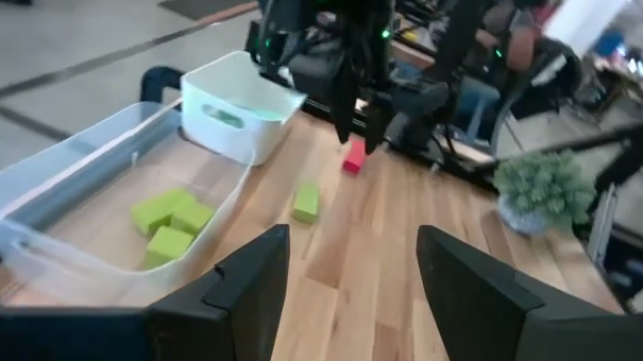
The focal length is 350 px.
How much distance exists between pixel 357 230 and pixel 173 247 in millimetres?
230

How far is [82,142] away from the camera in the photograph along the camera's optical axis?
30.9 centimetres

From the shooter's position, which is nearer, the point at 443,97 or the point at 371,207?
the point at 443,97

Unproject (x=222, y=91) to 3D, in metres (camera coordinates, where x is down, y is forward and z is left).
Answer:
(-0.144, 0.562, 0.160)

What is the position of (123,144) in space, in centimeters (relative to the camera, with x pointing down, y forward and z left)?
(-3.8, 37.2, 21.2)

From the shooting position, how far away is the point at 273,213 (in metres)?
0.419

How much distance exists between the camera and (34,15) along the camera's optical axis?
237.9 centimetres

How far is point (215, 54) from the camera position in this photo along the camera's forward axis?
284.0 cm

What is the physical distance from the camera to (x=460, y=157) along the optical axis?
682mm

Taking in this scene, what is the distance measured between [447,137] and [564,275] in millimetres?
303

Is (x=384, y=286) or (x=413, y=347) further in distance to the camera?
(x=384, y=286)

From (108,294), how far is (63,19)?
10.010 ft

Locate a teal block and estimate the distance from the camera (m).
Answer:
(225, 118), 0.443 m

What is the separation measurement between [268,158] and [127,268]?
25.0cm

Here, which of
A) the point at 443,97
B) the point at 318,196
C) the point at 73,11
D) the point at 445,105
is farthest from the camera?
the point at 73,11

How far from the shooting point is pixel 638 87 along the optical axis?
392.9 centimetres

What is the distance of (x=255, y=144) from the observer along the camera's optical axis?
45.8cm

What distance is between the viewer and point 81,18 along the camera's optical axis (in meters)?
2.577
